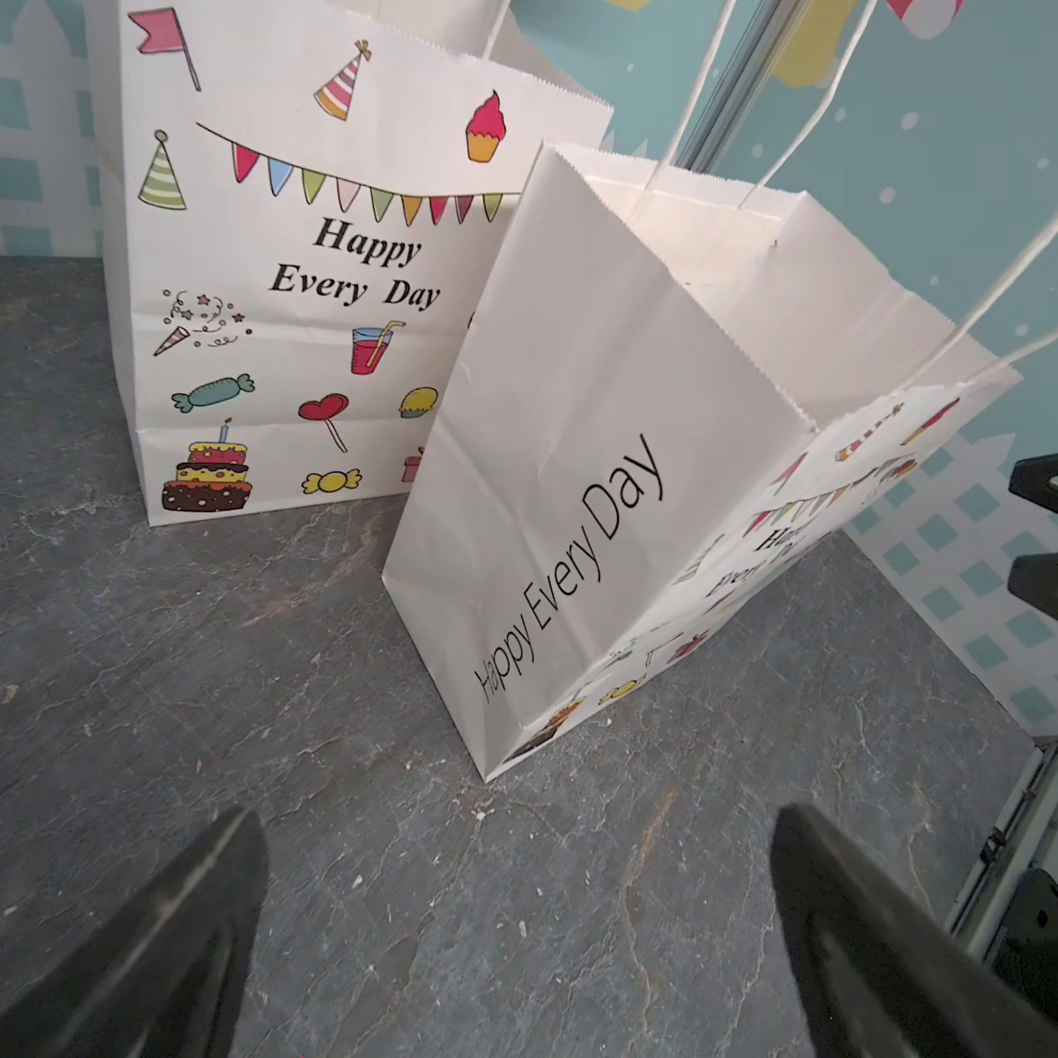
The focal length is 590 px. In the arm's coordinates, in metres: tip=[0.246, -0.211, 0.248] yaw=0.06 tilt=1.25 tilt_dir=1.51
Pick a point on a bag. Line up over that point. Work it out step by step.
Bag: at (316, 152)
Where the gripper would land: (321, 1015)
Error right in the picture ≈ -0.082 m
Error up in the picture ≈ 0.240 m
Picture right, in the arm's axes = (cos(yaw), sin(yaw)) = (cos(0.06), sin(0.06)) = (0.998, 0.060)
Picture up, in the arm's axes = (-sin(yaw), cos(yaw)) = (-0.060, 0.998)
Move = error right × picture right + error up × picture up = -0.082 × (0.998, 0.060) + 0.240 × (-0.060, 0.998) = (-0.096, 0.235) m
Target = tip + move = (0.246, -0.211) + (-0.096, 0.235) = (0.150, 0.024) m
Length of the move = √((-0.096)² + 0.235²) = 0.254 m
Lined up before moving (within 0.02 m)? 0.254 ≥ 0.02, so no
